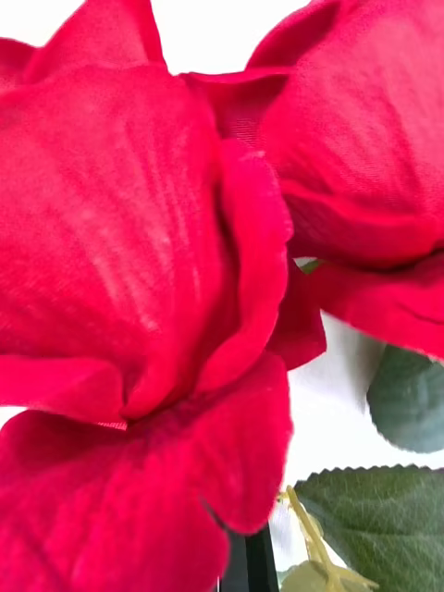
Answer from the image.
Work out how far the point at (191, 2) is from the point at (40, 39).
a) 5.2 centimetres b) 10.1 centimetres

a

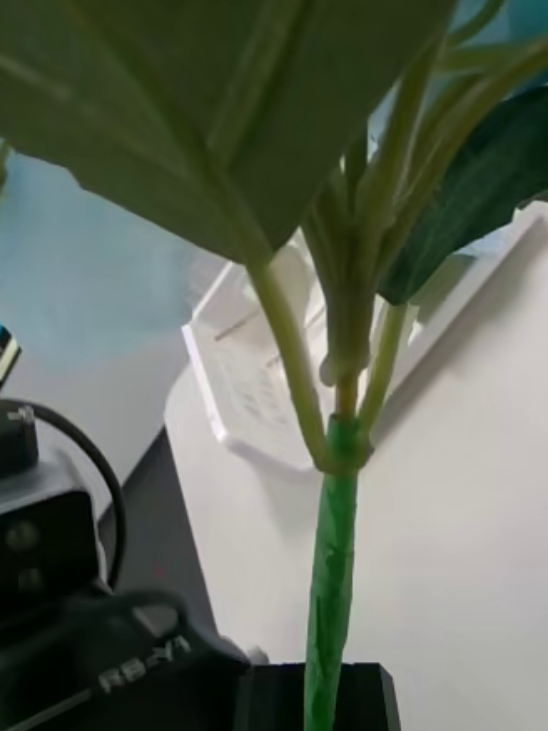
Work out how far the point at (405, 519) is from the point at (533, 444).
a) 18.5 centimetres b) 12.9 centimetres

b

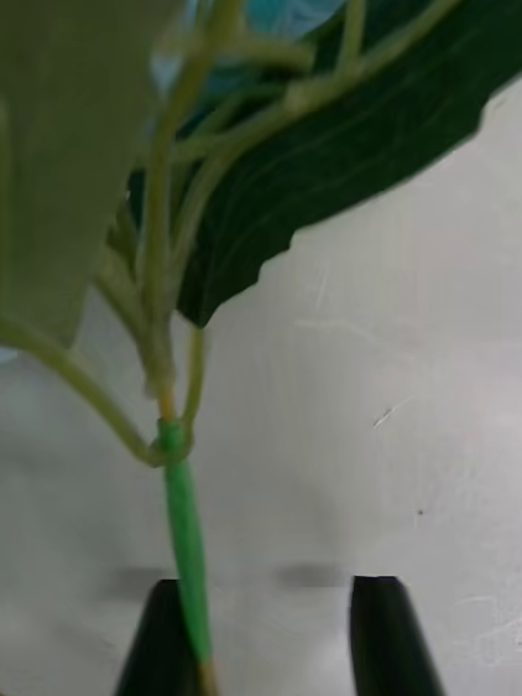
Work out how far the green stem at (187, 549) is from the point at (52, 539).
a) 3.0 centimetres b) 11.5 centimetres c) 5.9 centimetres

a

